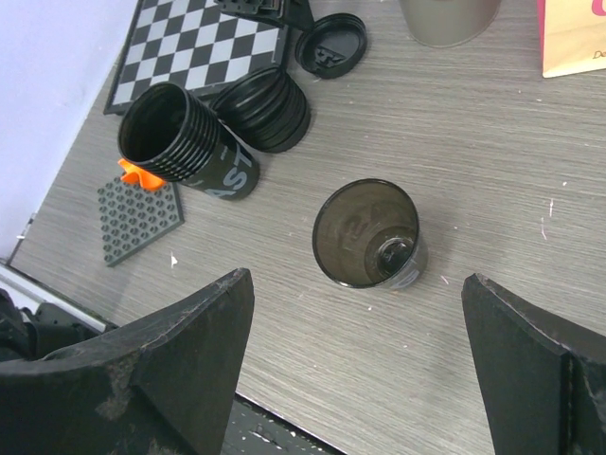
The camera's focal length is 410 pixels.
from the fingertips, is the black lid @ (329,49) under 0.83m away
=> yes
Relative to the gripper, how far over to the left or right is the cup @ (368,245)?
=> right by 0.007m
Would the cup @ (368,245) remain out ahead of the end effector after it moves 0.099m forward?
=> yes
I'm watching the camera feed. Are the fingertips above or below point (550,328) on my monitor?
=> above
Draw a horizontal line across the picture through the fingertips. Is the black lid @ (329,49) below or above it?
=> above
